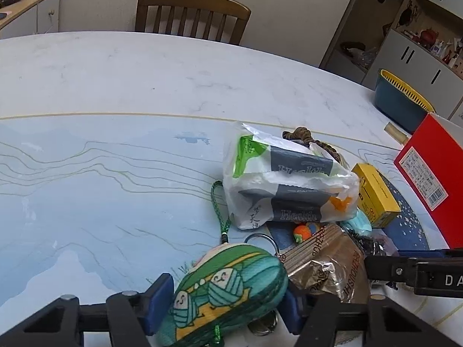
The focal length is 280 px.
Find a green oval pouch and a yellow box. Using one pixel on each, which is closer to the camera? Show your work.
Green oval pouch: pixel (237, 283), depth: about 11.7 cm
Yellow box: pixel (379, 205), depth: about 26.6 cm
Comparison: 11.7 < 26.6
Closer to the camera: green oval pouch
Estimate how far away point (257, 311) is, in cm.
12.0
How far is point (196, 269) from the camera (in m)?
0.136
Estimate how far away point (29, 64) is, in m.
0.318
